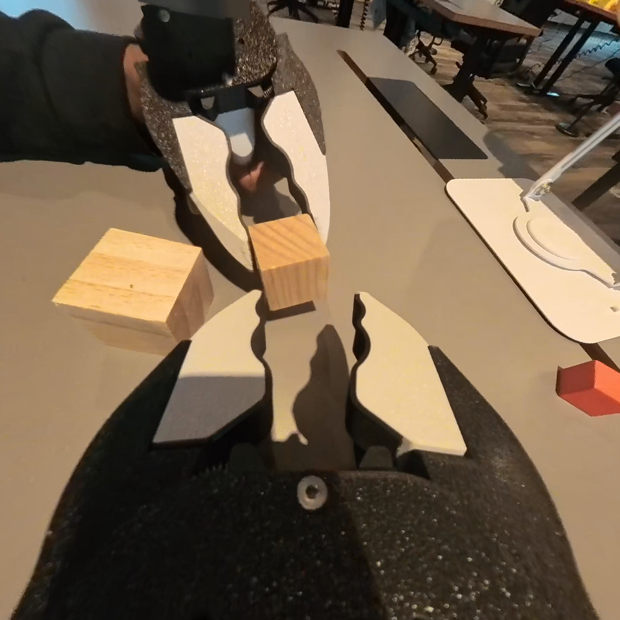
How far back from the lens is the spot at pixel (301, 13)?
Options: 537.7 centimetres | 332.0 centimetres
332.0 centimetres
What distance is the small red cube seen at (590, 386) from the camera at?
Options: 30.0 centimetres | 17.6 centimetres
17.6 centimetres
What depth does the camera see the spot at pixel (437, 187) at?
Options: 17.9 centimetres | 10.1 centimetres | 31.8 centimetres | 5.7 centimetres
31.8 centimetres
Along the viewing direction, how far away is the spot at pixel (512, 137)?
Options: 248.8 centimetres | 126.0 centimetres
248.8 centimetres
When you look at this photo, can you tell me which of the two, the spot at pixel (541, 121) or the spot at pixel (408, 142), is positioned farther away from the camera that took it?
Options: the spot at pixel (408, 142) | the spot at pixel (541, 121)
the spot at pixel (541, 121)
